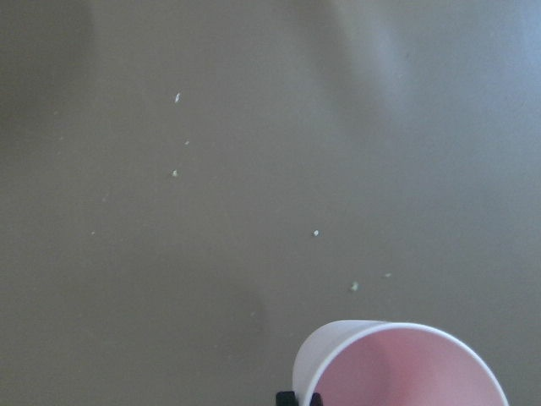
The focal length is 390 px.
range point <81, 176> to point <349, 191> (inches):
8
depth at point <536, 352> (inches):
12
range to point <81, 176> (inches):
11
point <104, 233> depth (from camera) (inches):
10
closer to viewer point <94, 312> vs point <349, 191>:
point <94, 312>
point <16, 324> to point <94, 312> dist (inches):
2
